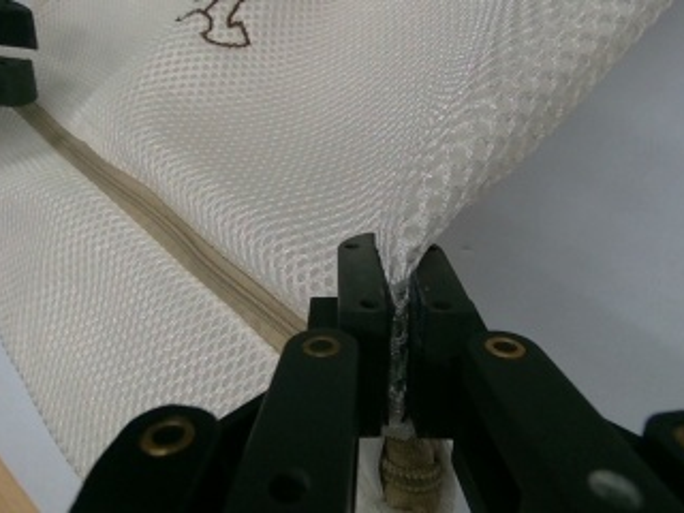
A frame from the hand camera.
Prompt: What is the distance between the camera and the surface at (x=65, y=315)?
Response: Around 21.4 cm.

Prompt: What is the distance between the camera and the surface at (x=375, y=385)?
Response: Around 8.3 cm.

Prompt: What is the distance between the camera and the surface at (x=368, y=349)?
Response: Around 8.1 cm.

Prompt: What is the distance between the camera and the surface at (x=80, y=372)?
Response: Around 19.9 cm.

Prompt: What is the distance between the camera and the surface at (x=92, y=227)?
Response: Around 22.8 cm.

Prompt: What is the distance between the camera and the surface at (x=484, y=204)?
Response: Around 17.7 cm.

